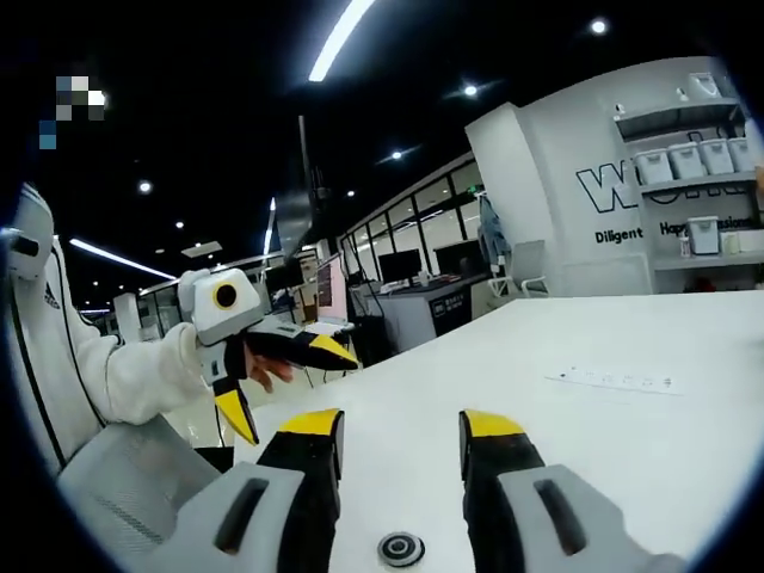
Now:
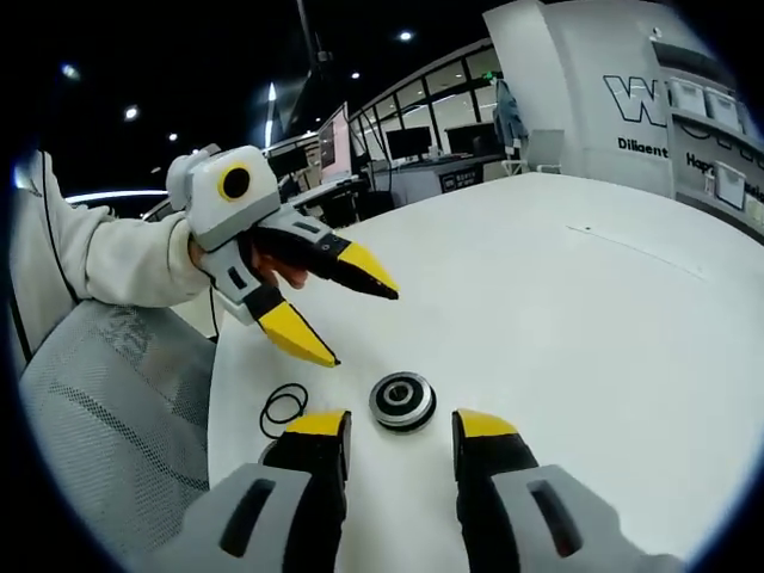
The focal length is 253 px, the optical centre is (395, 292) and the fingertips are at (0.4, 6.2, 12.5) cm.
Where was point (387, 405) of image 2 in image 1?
[390, 553]
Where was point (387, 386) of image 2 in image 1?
[389, 541]
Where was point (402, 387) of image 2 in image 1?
[400, 542]
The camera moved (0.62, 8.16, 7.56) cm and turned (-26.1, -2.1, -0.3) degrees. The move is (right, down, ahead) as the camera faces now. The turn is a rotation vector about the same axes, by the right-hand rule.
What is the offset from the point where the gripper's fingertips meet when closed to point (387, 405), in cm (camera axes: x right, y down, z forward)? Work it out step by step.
In image 1: (390, 553)
Lens distortion: too large to triangulate
Estimated depth ≈ 14.7 cm
Right of the camera ≈ -0.5 cm
Down from the camera ≈ 7.0 cm
From the fingertips = (right, down, depth) - fingertips = (-0.5, 7.0, 14.7) - (0.4, 6.2, 12.5) = (-0.9, 0.8, 2.2) cm
Between the fingers? no
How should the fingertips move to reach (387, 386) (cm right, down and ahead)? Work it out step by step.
In image 1: (389, 541)
Lens distortion: too large to triangulate
Estimated depth ≈ 16.0 cm
Right of the camera ≈ -0.5 cm
Down from the camera ≈ 6.2 cm
From the fingertips = (right, down, depth) - fingertips = (-0.5, 6.2, 16.0) - (0.4, 6.2, 12.5) = (-0.9, 0.0, 3.5) cm
Between the fingers? no
